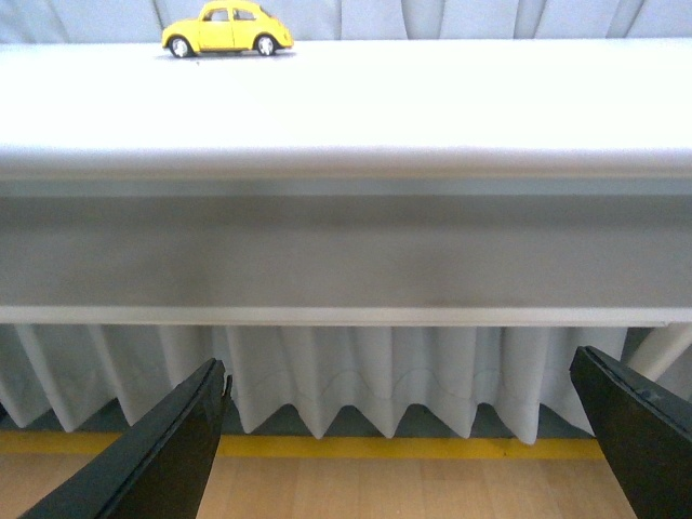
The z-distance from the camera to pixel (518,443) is 84.7 centimeters.
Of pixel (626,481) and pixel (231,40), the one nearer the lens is pixel (626,481).
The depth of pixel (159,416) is 7.8 centimeters.
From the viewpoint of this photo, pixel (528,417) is 78.7 centimeters away.
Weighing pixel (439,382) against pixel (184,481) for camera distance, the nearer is pixel (184,481).
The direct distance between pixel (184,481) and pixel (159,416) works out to 1.3 centimeters.
